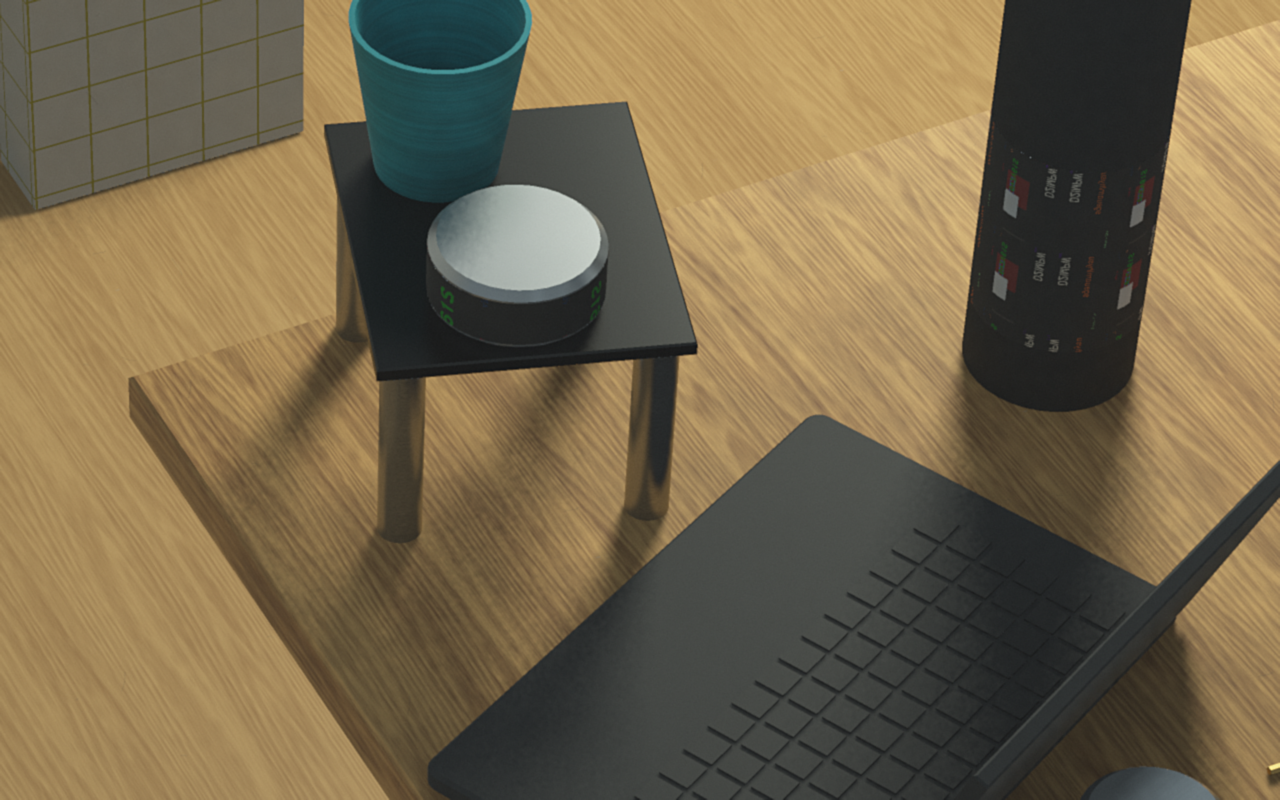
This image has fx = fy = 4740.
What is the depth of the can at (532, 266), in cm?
220.0
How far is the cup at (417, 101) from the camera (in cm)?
226.0
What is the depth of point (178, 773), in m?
3.231
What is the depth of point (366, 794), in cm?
322.5
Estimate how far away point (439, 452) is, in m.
2.334
